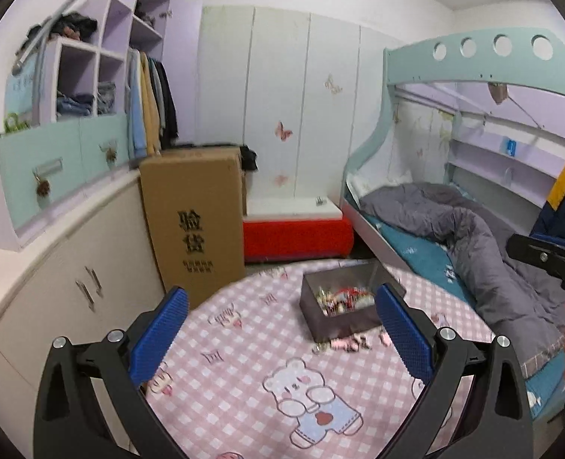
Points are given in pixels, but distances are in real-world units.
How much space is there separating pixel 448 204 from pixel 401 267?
72.7 cm

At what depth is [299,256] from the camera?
1.568 meters

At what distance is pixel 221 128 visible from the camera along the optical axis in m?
1.427

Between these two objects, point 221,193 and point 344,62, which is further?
point 344,62

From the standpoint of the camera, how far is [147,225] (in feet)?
3.151

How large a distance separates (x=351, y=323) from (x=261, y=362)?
134 millimetres

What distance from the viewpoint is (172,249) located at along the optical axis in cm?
100.9

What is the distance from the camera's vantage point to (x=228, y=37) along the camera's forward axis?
1117 mm

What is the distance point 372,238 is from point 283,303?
3.608 feet

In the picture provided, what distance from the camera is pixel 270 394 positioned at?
23.1cm

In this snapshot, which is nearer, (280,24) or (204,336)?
(204,336)

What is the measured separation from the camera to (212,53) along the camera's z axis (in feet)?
3.794

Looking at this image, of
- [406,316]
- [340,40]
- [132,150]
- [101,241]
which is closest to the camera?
[406,316]

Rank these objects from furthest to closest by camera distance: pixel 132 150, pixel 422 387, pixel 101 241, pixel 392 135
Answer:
pixel 392 135 > pixel 132 150 > pixel 101 241 > pixel 422 387

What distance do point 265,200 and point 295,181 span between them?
0.861 feet

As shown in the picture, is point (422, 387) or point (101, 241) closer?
point (422, 387)

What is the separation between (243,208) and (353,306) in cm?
114.1

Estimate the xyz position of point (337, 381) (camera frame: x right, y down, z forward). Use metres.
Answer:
(0.071, 0.198, 0.248)

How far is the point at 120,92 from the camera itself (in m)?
0.729

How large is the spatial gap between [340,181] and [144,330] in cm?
178.0

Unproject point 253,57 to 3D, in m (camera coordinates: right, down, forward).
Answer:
(-0.194, -1.138, 1.222)

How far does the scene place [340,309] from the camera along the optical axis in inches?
14.09

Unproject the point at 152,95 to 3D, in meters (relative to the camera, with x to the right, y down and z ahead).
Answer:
(-0.654, -0.666, 0.880)
